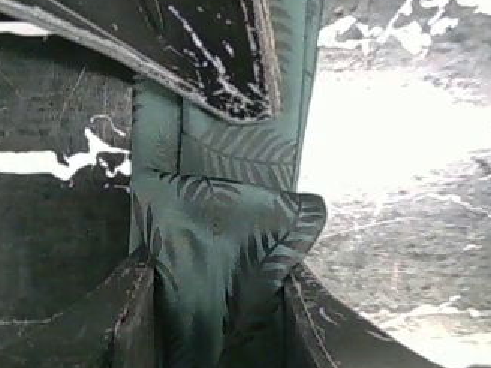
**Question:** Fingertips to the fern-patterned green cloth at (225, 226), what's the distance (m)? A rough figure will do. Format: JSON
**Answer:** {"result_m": 0.03}

